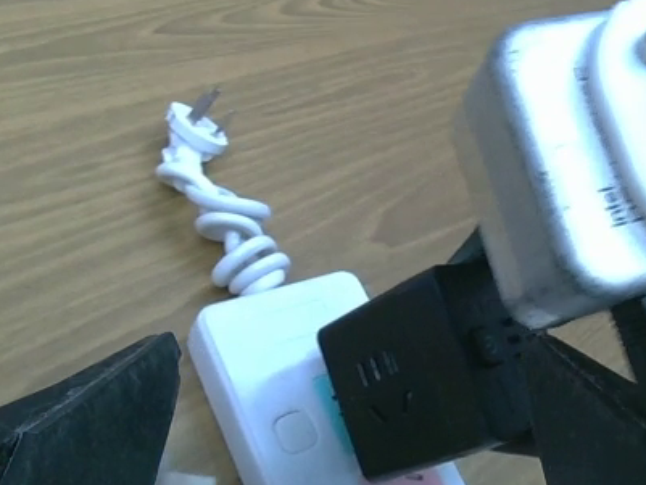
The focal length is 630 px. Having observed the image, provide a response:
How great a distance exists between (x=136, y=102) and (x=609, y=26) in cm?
29.4

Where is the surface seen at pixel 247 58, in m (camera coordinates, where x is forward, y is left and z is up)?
(0.388, 0.044, 0.109)

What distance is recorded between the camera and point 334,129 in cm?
38.0

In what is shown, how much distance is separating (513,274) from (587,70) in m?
0.030

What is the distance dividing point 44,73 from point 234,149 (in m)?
0.099

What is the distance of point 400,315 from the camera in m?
0.203

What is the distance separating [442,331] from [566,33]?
120 mm

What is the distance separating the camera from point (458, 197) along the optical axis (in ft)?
1.270

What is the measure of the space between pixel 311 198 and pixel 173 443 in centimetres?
15.0

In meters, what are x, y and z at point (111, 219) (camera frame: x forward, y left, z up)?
(0.296, 0.096, 0.010)

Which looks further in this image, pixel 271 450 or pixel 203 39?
pixel 203 39

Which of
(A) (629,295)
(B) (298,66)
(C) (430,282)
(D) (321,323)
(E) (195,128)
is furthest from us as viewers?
(B) (298,66)

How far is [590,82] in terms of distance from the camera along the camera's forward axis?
0.267 ft

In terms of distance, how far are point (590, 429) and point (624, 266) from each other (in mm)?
39

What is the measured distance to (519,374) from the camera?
19.9cm

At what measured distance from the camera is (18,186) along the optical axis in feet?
0.951

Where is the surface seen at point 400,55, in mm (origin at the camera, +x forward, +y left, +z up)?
(446, -55, 130)

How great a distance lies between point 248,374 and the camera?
0.247 meters

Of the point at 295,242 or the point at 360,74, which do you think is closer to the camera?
the point at 295,242

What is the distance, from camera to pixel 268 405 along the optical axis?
0.242 metres

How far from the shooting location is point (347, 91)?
0.404 metres

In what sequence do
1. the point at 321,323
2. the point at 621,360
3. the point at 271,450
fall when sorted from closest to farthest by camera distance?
1. the point at 271,450
2. the point at 321,323
3. the point at 621,360

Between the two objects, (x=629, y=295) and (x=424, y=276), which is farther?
(x=424, y=276)
